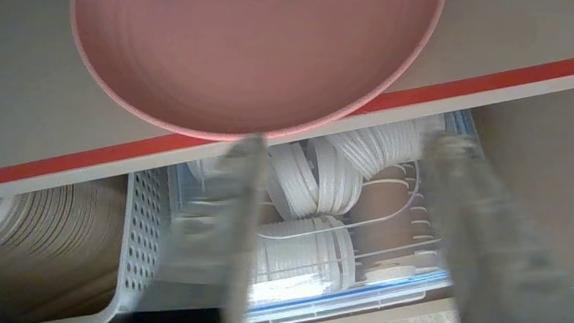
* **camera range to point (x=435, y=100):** 220 mm
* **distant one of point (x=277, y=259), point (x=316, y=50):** Point (x=277, y=259)
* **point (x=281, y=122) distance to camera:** 215 mm
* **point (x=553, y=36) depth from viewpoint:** 221 mm
